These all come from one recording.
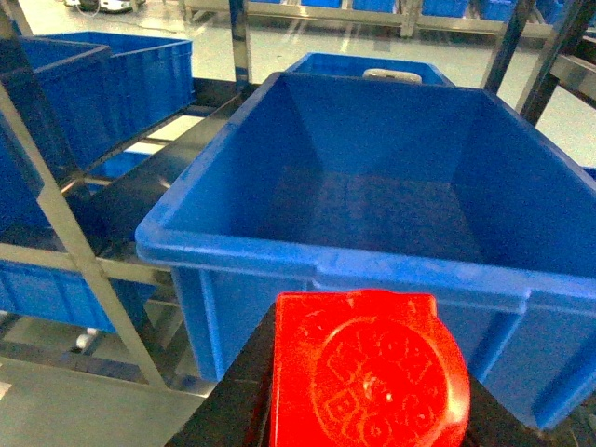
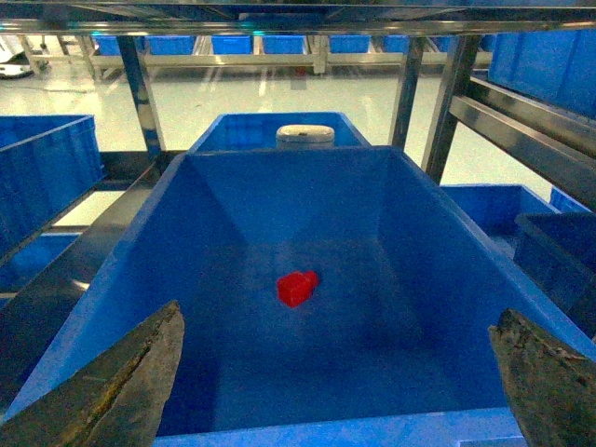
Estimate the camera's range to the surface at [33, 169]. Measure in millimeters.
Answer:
741mm
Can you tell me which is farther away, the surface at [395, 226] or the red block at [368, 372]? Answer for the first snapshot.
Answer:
The surface at [395, 226]
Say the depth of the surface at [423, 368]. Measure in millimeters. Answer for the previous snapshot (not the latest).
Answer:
61mm
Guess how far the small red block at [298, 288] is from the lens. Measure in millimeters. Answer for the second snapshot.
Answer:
519mm
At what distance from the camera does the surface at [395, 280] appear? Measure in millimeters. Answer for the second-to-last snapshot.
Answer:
211mm
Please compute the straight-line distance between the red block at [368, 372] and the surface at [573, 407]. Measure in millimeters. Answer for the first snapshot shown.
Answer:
306mm
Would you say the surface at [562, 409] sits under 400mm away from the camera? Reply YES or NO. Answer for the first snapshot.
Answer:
YES
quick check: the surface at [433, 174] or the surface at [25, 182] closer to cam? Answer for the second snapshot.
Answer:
The surface at [25, 182]
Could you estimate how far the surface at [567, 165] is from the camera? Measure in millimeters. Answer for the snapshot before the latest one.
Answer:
362mm
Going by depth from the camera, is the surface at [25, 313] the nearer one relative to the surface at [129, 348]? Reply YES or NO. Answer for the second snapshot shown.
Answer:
NO
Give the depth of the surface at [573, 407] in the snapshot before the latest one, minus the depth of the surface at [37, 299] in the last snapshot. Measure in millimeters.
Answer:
-230mm
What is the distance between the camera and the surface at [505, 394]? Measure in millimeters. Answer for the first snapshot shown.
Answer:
286mm
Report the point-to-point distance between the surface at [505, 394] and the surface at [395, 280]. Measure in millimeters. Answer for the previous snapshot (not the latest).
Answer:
162mm
